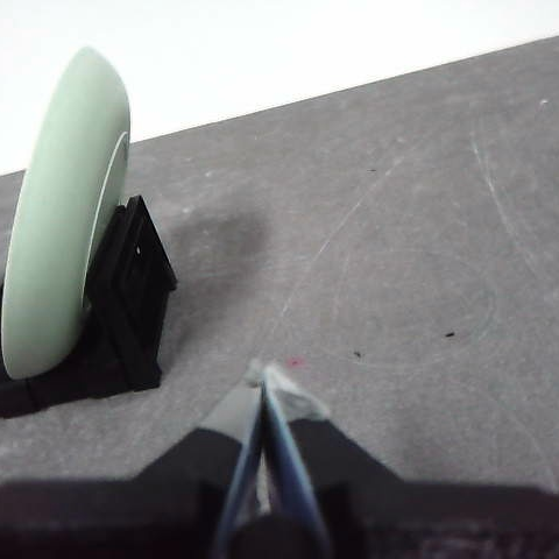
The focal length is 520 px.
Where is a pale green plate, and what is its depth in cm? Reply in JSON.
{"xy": [72, 185], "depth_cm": 23.9}
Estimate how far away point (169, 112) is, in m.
0.72
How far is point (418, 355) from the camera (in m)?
0.29
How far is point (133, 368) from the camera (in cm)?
30.8
